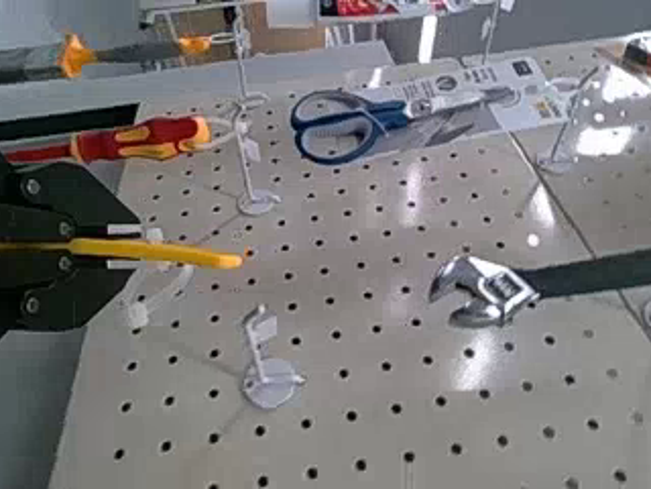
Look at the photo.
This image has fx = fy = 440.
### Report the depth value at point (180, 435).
Maybe 27 centimeters.

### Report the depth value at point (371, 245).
Maybe 36 centimeters.

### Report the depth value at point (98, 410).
Maybe 28 centimeters.

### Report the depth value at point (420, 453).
Maybe 26 centimeters.

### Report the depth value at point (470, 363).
Maybe 29 centimeters.

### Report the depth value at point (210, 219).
Maybe 39 centimeters.

